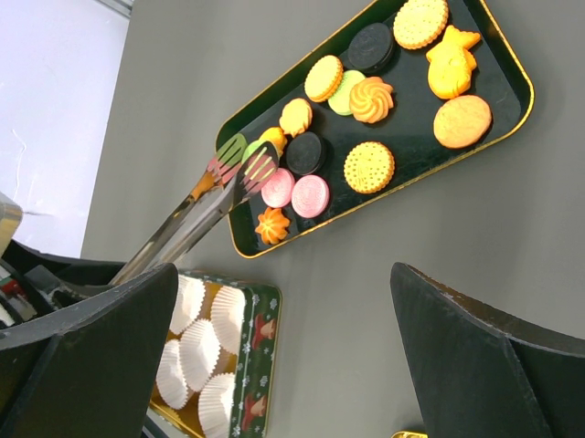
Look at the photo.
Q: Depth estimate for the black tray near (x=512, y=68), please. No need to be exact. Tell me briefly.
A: 10 inches.
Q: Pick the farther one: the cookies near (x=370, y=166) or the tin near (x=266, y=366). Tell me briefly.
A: That would be the tin.
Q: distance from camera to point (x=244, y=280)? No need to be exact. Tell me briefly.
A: Estimated at 17 inches.
